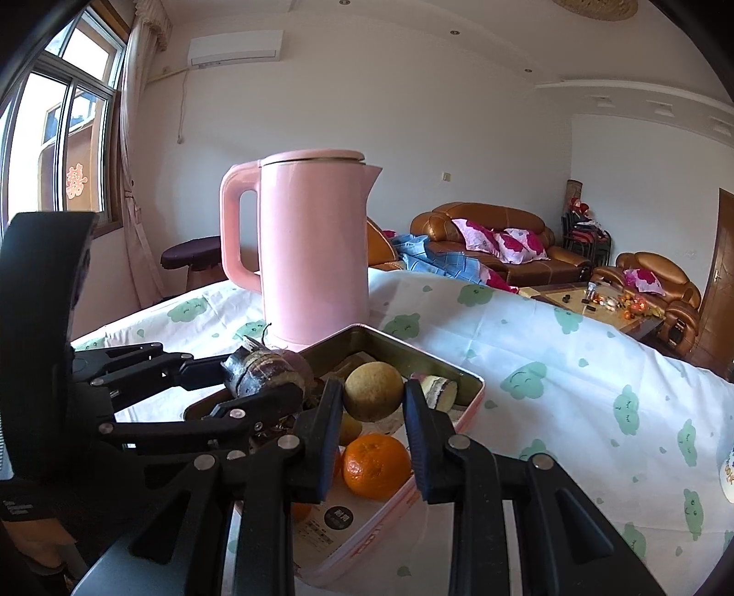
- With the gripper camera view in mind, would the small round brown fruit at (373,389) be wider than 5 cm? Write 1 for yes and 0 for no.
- 0
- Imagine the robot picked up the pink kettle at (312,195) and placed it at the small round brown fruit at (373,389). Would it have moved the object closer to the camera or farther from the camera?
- Closer
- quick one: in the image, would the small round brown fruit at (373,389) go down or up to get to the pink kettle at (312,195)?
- Up
